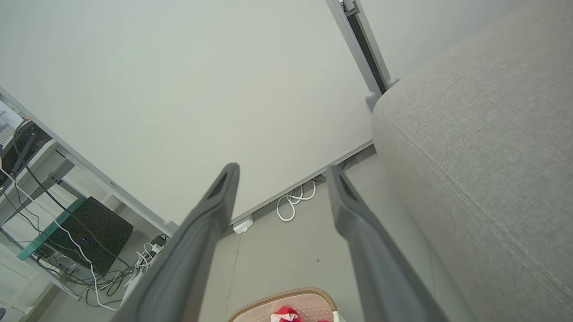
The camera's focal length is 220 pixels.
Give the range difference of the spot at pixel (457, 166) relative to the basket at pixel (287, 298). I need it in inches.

-8.9 inches

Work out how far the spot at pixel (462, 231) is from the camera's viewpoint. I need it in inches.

8.5 inches

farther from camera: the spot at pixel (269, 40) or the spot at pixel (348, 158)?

The spot at pixel (348, 158)

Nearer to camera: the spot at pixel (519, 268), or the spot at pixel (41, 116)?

The spot at pixel (519, 268)

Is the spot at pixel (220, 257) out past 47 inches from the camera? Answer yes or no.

No

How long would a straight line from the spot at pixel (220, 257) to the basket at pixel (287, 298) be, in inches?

22.3 inches

